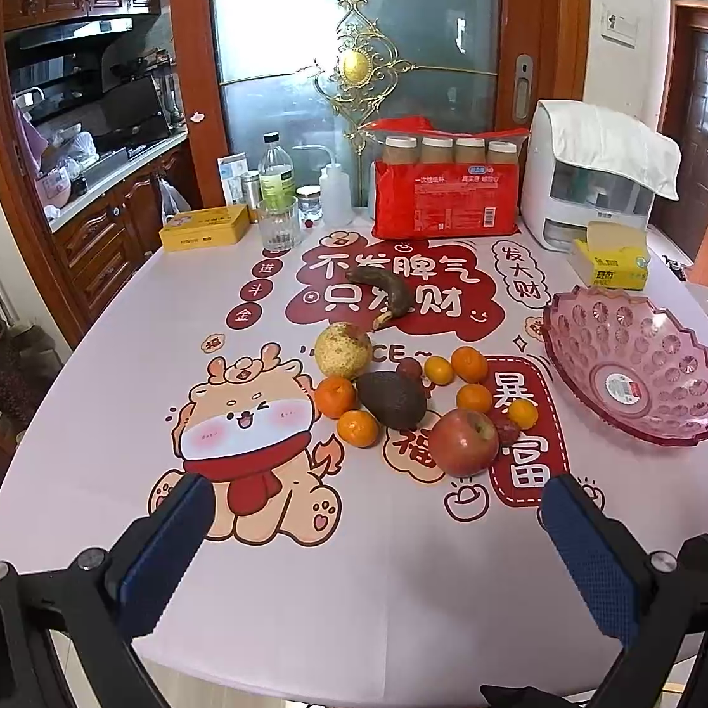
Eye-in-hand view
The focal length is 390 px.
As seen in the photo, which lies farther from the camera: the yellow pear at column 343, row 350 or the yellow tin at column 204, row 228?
yellow tin
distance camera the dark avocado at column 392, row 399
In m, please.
0.389
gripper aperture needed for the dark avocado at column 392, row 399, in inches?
2.2
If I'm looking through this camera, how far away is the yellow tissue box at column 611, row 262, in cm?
57.4
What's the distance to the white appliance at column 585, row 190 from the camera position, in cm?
59.1
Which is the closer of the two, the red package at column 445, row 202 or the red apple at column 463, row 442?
red apple
